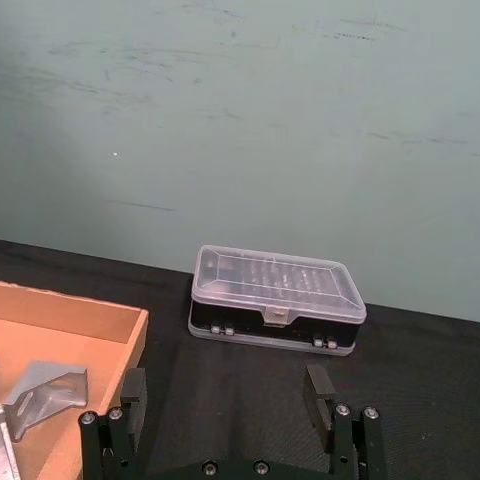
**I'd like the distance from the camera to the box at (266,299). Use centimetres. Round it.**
35cm

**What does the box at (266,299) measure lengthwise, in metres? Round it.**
0.15m

